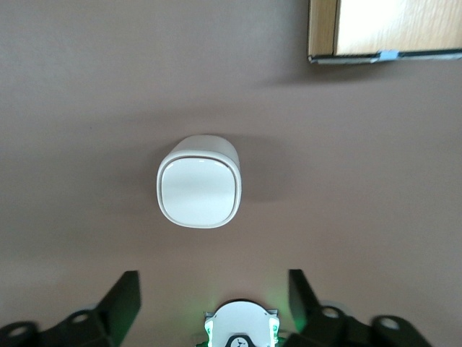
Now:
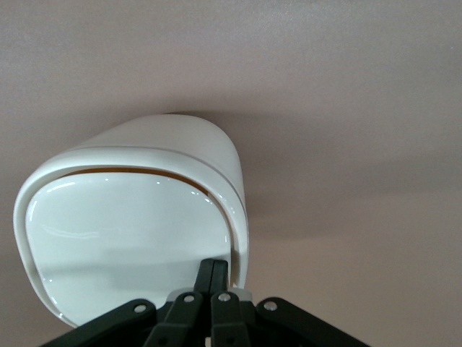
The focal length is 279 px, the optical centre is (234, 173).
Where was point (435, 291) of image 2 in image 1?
[342, 232]
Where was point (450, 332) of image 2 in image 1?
[352, 257]
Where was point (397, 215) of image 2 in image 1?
[319, 187]
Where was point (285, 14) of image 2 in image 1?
[264, 91]
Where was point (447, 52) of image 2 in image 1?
[336, 111]
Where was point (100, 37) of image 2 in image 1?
[180, 96]
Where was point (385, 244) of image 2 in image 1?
[314, 203]
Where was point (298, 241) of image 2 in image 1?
[269, 199]
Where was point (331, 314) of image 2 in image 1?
[287, 244]
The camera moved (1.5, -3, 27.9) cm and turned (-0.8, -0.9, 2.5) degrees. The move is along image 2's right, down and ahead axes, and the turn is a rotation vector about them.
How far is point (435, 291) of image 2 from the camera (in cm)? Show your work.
Same point in image 1: (342, 232)
Lens distortion: small
Corrected for the turn = (342, 232) rotated by (0.8, 0.9, -2.5) degrees = (349, 223)
Disparity in x = 349 − 435 = -86 px
Pixels from centre = 349 − 234 = 115 px
Depth = (focal length × move right − pixels from centre × move ahead) ÷ disparity = (279 × 1.5 − 115 × 27.9) ÷ (-86) = (418.5 − 3208.5) ÷ (-86) = -2790 ÷ (-86) = 32.4 cm
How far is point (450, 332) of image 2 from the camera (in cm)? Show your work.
Same point in image 1: (352, 257)
Lens distortion: small
Corrected for the turn = (352, 257) rotated by (0.8, 0.9, -2.5) degrees = (360, 248)
Disparity in x = 360 − 450 = -90 px
Pixels from centre = 360 − 234 = 126 px
Depth = (focal length × move right − pixels from centre × move ahead) ÷ disparity = (279 × 1.5 − 126 × 27.9) ÷ (-90) = (418.5 − 3515.4) ÷ (-90) = -3096.9 ÷ (-90) = 34.4 cm
